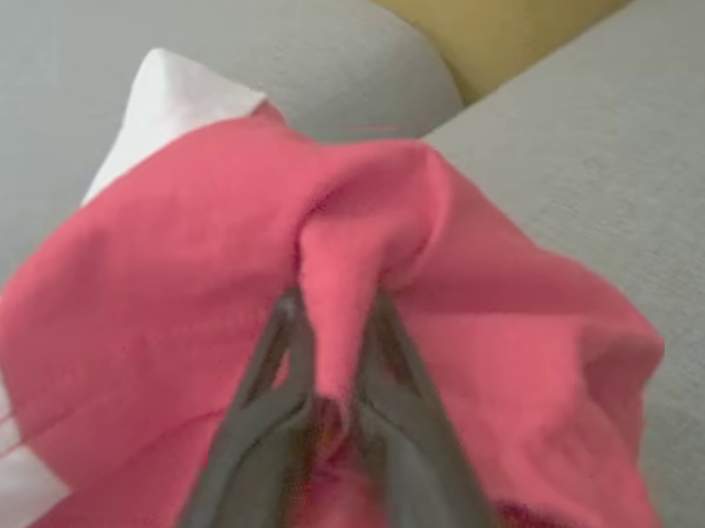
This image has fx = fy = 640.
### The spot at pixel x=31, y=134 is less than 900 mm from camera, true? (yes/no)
yes

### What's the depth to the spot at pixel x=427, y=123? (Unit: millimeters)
530

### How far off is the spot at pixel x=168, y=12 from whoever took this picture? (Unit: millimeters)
573

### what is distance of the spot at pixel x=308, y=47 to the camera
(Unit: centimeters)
50.5

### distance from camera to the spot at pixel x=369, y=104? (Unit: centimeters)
49.2

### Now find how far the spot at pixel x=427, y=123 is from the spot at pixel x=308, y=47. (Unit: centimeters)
11.6

